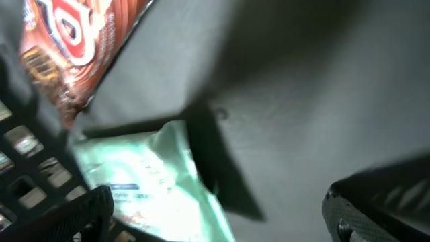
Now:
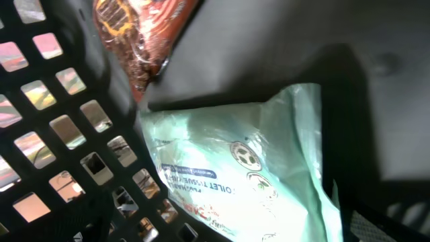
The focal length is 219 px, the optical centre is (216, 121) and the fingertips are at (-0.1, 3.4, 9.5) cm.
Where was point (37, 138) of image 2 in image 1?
out of view
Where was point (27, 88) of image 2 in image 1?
out of view
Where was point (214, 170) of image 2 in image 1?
[137, 182]
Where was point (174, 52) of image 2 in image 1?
[96, 92]
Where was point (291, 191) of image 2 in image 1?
[185, 189]
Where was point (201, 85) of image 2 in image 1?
[122, 117]
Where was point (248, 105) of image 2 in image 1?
[146, 134]
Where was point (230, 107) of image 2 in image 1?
[136, 136]
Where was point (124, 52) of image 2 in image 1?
[51, 92]
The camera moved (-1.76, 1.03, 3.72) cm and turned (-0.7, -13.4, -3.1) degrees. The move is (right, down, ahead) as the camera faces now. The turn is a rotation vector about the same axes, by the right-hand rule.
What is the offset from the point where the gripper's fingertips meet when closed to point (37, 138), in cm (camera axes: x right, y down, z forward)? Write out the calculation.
In image 1: out of view, so can't triangulate
Estimated depth ≈ 15.0 cm
Right of the camera = (x - centre x) × depth / focal length = (37 - 216) × 15.0 / 219 = -12.3 cm
Down from the camera = (y - centre y) × depth / focal length = (138 - 121) × 15.0 / 219 = 1.2 cm
Offset = (right, down, depth) - fingertips = (-12.3, 1.2, 15.0) - (-0.1, 3.4, 9.5) = (-12.2, -2.2, 5.5) cm
Between the fingers? no
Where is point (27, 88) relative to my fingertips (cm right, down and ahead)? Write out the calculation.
In image 1: out of view, so can't triangulate
Estimated depth ≈ 14.8 cm
Right of the camera ≈ -13.0 cm
Down from the camera ≈ -2.3 cm
Offset = (right, down, depth) - fingertips = (-13.0, -2.3, 14.8) - (-0.1, 3.4, 9.5) = (-12.9, -5.7, 5.3) cm
Between the fingers? no
